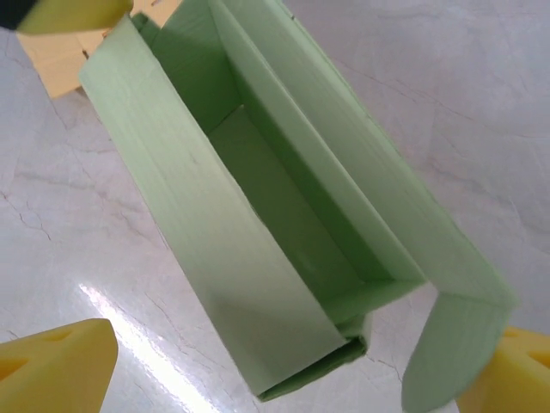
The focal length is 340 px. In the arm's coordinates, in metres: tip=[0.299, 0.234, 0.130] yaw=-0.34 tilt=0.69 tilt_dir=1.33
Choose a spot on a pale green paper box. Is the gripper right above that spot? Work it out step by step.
Pale green paper box: at (296, 221)
Where the gripper would land: (279, 330)
Offset right in the image ≈ 0.005 m
Offset up in the image ≈ 0.053 m
Image right, in the arm's axes = (cos(yaw), sin(yaw)) = (cos(-0.34), sin(-0.34)) = (0.943, -0.333)
Image up, in the arm's axes = (-sin(yaw), cos(yaw)) = (0.333, 0.943)
Move = offset right × image right + offset up × image up = 0.005 × (0.943, -0.333) + 0.053 × (0.333, 0.943) = (0.022, 0.048) m
New position = tip + move = (0.299, 0.234) + (0.022, 0.048) = (0.321, 0.282) m
Distance to move = √(0.022² + 0.048²) = 0.053 m
Lined up (within 0.02 m)? 0.053 ≥ 0.02, so no
